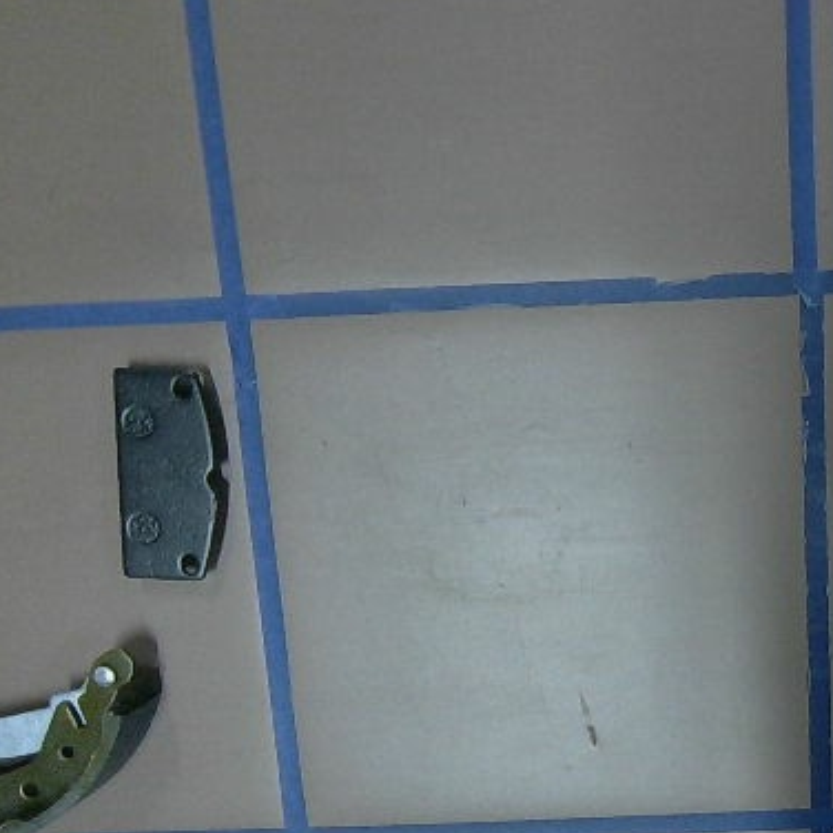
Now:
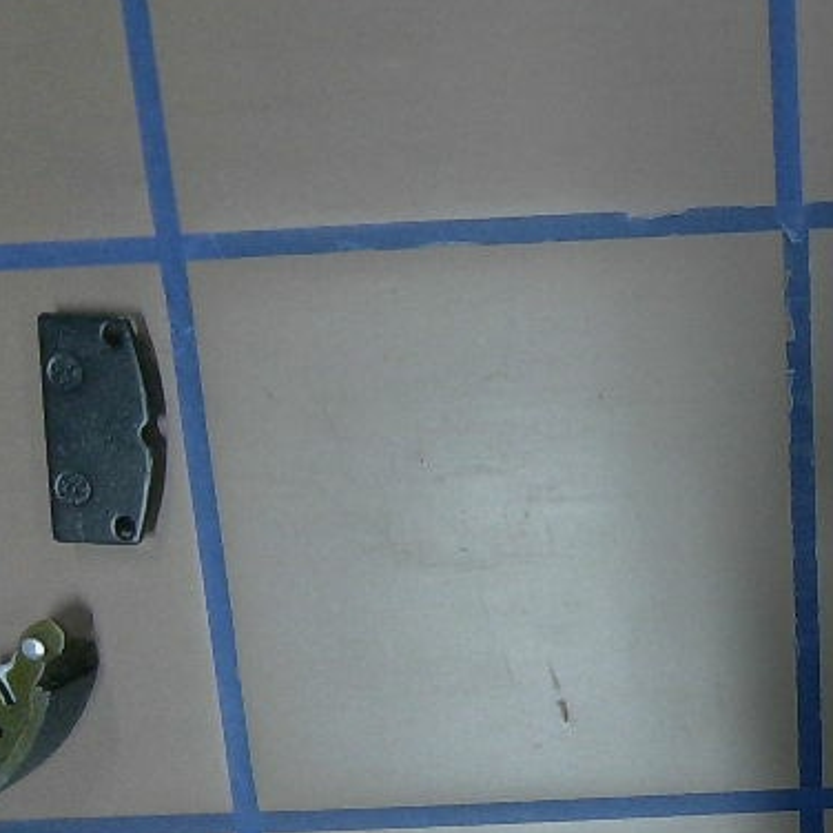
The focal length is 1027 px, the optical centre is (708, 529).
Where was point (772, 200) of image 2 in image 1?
[789, 267]
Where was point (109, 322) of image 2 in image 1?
[179, 376]
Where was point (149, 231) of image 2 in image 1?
[216, 292]
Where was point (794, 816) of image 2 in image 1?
out of view
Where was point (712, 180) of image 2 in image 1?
[734, 249]
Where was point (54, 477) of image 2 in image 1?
[125, 518]
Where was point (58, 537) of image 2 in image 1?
[128, 573]
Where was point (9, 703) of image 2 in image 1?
[80, 726]
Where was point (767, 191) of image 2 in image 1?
[785, 259]
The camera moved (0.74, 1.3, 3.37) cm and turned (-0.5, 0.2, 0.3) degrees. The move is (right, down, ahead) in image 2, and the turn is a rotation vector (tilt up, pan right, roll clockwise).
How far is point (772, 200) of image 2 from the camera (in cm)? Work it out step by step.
Match in image 1: (789, 267)
Lens distortion: small
Corrected for the turn = (789, 267) rotated by (0.5, -0.2, -0.3) degrees = (784, 257)
Shift in y = 257 - 200 = 57 px
Pixels from centre = 257 - 529 = -272 px
Depth = (focal length · move down - pixels from centre · move ahead) / shift = (1027 · 1.3 - (-272) · 3.37) / 57 = (1335.1 - (-916.64)) / 57 = 2251.74 / 57 = 39.5 cm
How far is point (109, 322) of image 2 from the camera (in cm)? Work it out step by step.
Match in image 1: (179, 376)
Lens distortion: small
Corrected for the turn = (179, 376) rotated by (0.5, -0.2, -0.3) degrees = (173, 369)
Shift in x = 173 - 109 = 64 px
Pixels from centre = 173 - 708 = -535 px
Depth = (focal length · move right - pixels from centre · move ahead) / shift = (1027 · 0.74 - (-535) · 3.37) / 64 = (759.98 - (-1802.95)) / 64 = 2562.93 / 64 = 40.0 cm
